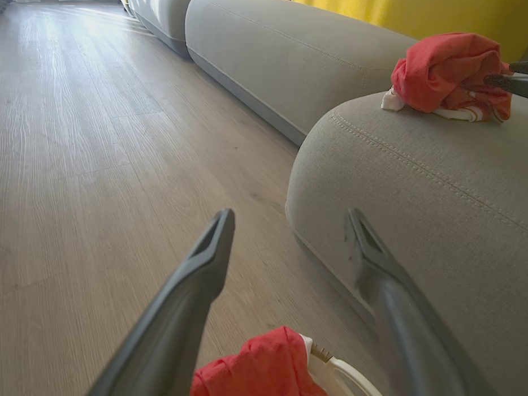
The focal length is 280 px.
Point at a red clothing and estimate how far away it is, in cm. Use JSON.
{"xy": [445, 67], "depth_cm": 31.8}
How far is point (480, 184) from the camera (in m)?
0.290
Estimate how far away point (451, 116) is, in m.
0.364
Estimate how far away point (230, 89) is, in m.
1.168
